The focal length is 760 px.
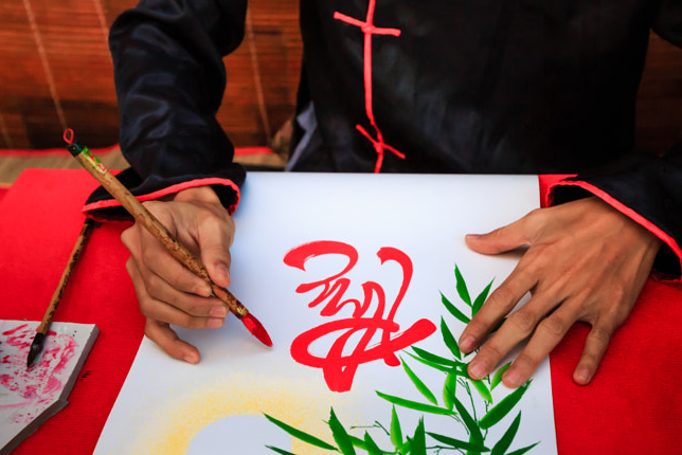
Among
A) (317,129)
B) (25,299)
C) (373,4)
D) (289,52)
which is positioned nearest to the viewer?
(25,299)

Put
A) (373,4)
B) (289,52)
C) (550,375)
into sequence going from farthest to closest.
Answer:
(289,52), (373,4), (550,375)

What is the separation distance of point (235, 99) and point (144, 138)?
0.79 m

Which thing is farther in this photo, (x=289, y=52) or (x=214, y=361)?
(x=289, y=52)

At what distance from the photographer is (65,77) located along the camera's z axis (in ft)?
5.51

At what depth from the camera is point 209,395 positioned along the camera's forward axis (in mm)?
664

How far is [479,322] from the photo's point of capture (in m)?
0.69

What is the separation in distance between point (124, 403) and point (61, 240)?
11.1 inches

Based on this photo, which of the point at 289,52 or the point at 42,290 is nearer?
the point at 42,290

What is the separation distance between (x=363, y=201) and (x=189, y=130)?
0.23 metres

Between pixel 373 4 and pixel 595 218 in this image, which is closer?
pixel 595 218

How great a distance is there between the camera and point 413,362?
2.22 feet

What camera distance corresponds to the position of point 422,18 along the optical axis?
3.16 feet

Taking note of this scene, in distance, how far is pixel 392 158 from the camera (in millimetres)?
1081

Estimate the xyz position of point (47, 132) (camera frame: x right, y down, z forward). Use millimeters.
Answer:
(-675, -217, 1772)

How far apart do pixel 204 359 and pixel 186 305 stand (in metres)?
0.05

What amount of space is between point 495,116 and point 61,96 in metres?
1.08

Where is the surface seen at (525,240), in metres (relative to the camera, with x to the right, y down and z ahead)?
(0.19, 0.01, 0.77)

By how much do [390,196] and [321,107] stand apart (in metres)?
0.31

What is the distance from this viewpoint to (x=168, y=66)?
97 cm

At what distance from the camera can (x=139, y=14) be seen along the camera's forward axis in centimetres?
100

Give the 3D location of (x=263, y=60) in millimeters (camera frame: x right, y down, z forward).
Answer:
(-164, -352, 1622)

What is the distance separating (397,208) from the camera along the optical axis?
0.85 metres
